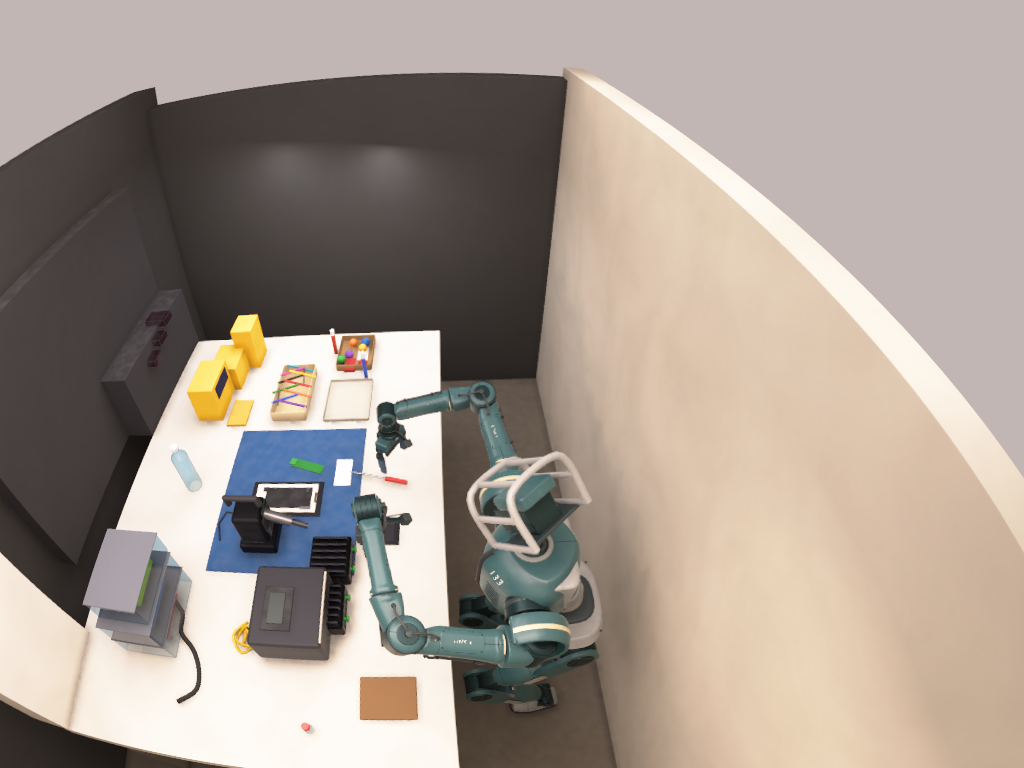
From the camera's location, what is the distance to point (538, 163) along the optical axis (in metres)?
2.461

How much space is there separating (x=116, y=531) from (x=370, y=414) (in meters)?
1.081

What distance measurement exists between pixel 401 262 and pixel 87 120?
5.774 feet

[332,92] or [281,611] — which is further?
[332,92]

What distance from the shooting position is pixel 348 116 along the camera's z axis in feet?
7.155

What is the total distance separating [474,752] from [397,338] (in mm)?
1846

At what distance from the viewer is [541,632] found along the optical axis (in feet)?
3.546

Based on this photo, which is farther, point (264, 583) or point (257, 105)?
point (257, 105)

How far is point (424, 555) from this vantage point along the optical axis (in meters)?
1.610

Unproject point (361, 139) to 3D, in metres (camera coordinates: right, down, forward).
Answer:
(-0.715, -1.162, 2.267)

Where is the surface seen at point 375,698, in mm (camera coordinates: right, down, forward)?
(-373, 858, 1239)

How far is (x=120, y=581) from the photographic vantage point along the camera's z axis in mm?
1121

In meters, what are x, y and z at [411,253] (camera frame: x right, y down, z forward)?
(-0.533, -0.692, 2.719)

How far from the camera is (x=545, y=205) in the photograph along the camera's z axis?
2.620 metres

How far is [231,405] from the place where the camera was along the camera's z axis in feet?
6.701

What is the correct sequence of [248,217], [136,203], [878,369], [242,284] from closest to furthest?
[878,369]
[136,203]
[248,217]
[242,284]

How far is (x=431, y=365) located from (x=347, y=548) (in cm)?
98.3

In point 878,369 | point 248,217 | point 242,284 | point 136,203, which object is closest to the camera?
point 878,369

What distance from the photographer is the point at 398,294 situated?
287.8 cm

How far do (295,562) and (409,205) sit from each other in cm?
178.6

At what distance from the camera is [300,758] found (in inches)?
42.64

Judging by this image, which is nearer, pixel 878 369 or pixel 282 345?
pixel 878 369

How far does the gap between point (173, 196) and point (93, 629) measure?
2111 millimetres
